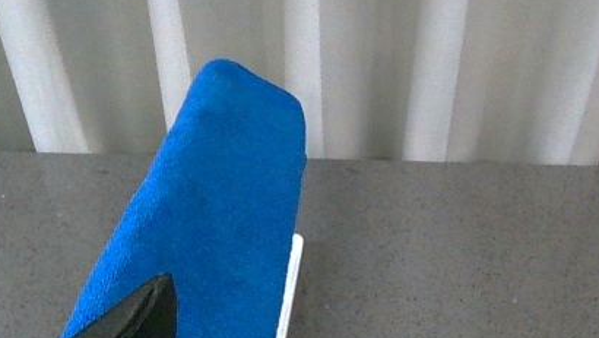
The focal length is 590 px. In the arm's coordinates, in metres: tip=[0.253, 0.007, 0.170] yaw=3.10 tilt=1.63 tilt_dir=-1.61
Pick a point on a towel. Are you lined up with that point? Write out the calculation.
Towel: pixel (202, 255)
Spot straight below the gripper: below the picture
Error right in the picture: about -0.082 m
Error up in the picture: about 0.164 m
Picture right, in the arm's axes = (cos(yaw), sin(yaw)) = (cos(3.10), sin(3.10)) = (-0.999, 0.042)
Picture up, in the arm's axes = (-sin(yaw), cos(yaw)) = (-0.042, -0.999)
Move = error right * picture right + error up * picture up = -0.082 * (-0.999, 0.042) + 0.164 * (-0.042, -0.999) = (0.075, -0.167) m
Target = tip + move = (0.253, 0.007) + (0.075, -0.167) = (0.328, -0.160) m
Length of the move = sqrt(0.075^2 + (-0.167)^2) = 0.183 m
Lined up (within 0.02 m)? 0.183 >= 0.02, so no
